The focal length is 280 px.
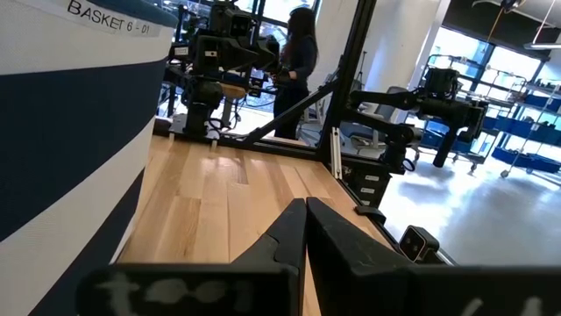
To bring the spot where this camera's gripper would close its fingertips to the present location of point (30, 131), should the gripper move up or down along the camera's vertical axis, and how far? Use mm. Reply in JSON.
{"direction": "up", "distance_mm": 31}

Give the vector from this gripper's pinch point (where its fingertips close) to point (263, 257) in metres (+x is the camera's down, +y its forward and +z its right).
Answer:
(0.002, -0.048, -0.014)

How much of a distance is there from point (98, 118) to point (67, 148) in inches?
1.20

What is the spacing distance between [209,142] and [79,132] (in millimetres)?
606

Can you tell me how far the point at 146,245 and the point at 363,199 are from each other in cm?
70.8

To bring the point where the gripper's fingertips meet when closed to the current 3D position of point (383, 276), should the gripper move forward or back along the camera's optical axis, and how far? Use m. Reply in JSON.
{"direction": "back", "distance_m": 0.064}

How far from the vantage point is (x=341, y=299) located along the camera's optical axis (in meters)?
0.065

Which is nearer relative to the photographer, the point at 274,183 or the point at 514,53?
the point at 274,183

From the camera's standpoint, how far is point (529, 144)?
3.902 m

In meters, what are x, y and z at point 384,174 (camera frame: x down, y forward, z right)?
(0.044, 0.909, 0.326)

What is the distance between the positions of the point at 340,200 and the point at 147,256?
40.0 cm

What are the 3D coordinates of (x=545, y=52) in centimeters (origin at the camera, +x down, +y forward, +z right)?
(-144.3, 375.0, 350.8)

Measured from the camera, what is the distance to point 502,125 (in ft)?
13.048

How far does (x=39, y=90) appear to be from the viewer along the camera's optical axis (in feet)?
0.375

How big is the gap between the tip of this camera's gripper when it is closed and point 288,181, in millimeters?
536

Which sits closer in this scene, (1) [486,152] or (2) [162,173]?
(2) [162,173]

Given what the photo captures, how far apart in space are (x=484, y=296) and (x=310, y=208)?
0.060 m

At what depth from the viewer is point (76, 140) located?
152 mm

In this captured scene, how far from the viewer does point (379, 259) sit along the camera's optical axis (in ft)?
0.200

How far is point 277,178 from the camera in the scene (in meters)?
0.644

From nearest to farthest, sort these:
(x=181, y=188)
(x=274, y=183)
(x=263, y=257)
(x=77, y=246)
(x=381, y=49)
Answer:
(x=263, y=257) < (x=77, y=246) < (x=181, y=188) < (x=274, y=183) < (x=381, y=49)

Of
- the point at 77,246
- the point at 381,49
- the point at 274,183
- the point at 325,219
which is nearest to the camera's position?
the point at 325,219

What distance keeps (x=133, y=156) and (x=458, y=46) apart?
4506mm

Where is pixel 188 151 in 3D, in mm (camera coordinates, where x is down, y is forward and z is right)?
(-21, 664, -221)

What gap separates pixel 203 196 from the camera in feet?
1.620

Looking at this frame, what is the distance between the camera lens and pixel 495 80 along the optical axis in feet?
12.589
